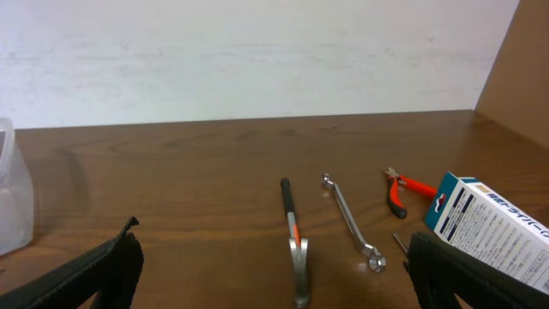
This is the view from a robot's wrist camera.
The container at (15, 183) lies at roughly thirty-three centimetres from the camera.
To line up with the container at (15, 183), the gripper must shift left.
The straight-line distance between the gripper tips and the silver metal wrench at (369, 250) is twenty-four centimetres.
